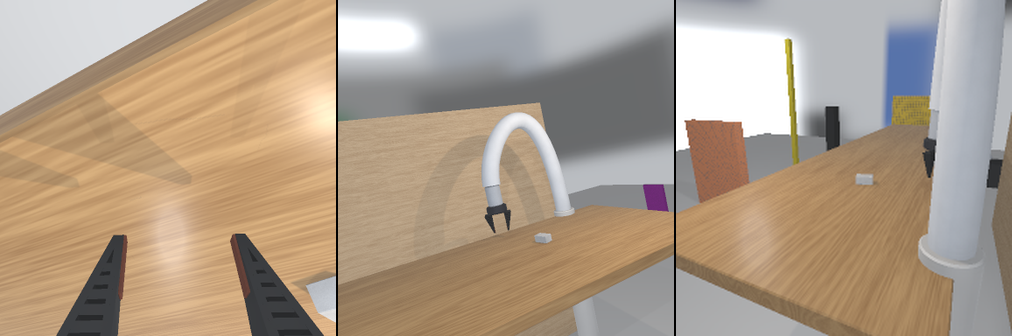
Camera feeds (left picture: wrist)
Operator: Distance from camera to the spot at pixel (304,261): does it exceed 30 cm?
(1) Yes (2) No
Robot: 2
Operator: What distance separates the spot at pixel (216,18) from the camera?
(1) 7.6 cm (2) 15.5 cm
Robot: 1
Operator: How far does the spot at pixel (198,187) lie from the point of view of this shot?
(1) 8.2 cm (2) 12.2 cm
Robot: 2
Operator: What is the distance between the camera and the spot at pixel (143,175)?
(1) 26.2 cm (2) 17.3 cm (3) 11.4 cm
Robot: 3
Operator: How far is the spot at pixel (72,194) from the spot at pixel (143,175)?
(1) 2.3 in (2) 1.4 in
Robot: 2
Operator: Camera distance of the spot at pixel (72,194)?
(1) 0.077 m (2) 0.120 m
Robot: 2
